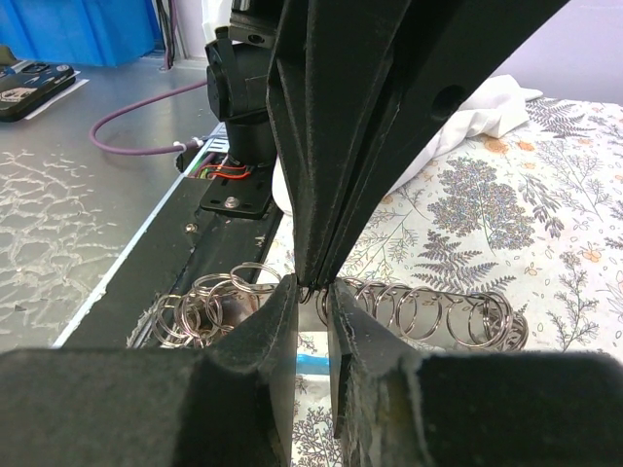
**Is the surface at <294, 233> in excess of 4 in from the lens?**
Yes

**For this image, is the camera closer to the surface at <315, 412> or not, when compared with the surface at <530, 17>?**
No

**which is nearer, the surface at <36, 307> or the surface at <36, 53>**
The surface at <36, 307>

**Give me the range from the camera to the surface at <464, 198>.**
16.2 in

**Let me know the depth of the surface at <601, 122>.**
20.7 in

